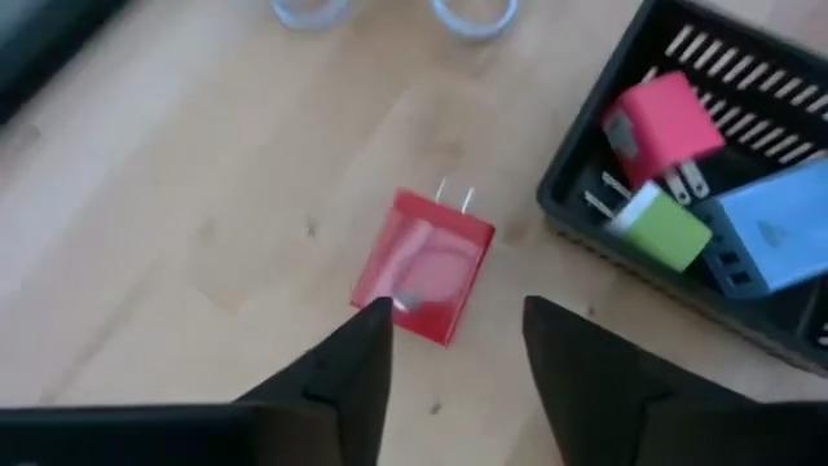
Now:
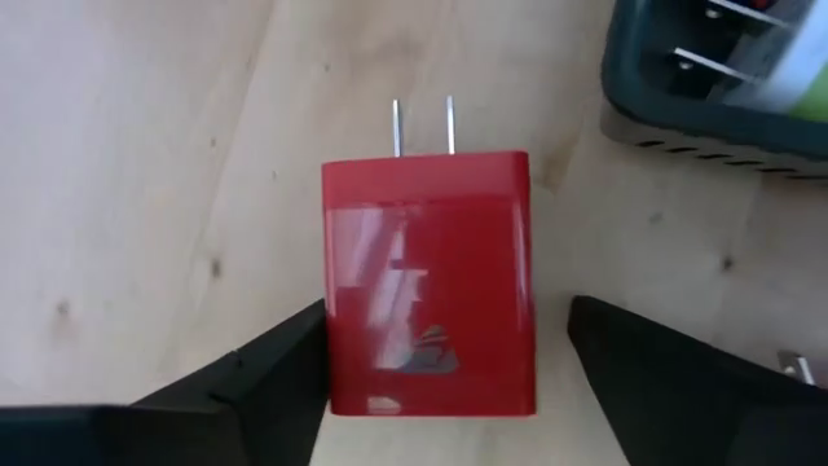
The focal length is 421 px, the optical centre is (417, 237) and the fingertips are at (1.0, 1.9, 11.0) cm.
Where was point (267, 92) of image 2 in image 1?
[375, 150]
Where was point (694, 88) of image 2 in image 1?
[595, 219]
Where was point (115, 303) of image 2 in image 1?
[243, 232]
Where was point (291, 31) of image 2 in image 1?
[398, 124]
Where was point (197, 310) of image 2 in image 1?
[292, 250]
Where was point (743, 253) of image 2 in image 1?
[599, 309]
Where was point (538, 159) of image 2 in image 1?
[507, 228]
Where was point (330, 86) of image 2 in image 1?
[409, 156]
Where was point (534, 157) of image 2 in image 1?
[503, 227]
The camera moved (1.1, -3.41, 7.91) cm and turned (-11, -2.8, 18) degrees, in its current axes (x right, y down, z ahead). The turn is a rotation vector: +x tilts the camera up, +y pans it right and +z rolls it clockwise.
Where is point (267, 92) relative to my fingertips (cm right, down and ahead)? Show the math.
Same point in image 1: (375, 150)
Lens distortion: small
With the camera's turn undone = (375, 150) rotated by (11, 2.8, -18) degrees = (354, 79)
Parallax in x = 354 - 267 = 87 px
Pixels from centre = 354 - 417 = -63 px
Depth = (focal length * move right - pixels from centre * move ahead) / parallax = (421 * 1.1 - (-63) * 7.91) / 87 = (463.1 - (-498.33)) / 87 = 961.43 / 87 = 11.1 cm
Right of the camera = (x - centre x) * depth / focal length = (267 - 417) * 11.1 / 421 = -4.0 cm
Down from the camera = (y - centre y) * depth / focal length = (92 - 237) * 11.1 / 421 = -3.8 cm
Offset = (right, down, depth) - fingertips = (-4.0, -3.8, 11.1) - (1.0, 1.9, 11.0) = (-5.0, -5.7, 0.1) cm
Is that point where the fingertips would close? no
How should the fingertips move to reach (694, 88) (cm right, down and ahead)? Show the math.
Same point in image 1: (595, 219)
Lens distortion: small
With the camera's turn undone = (595, 219) rotated by (11, 2.8, -18) degrees = (599, 74)
Parallax in x = 599 - 694 = -95 px
Pixels from centre = 599 - 417 = 182 px
Depth = (focal length * move right - pixels from centre * move ahead) / parallax = (421 * 1.1 - 182 * 7.91) / (-95) = (463.1 - 1439.62) / (-95) = -976.52 / (-95) = 10.3 cm
Right of the camera = (x - centre x) * depth / focal length = (694 - 417) * 10.3 / 421 = 6.8 cm
Down from the camera = (y - centre y) * depth / focal length = (88 - 237) * 10.3 / 421 = -3.6 cm
Offset = (right, down, depth) - fingertips = (6.8, -3.6, 10.3) - (1.0, 1.9, 11.0) = (5.8, -5.5, -0.7) cm
Is that point where the fingertips would close? no
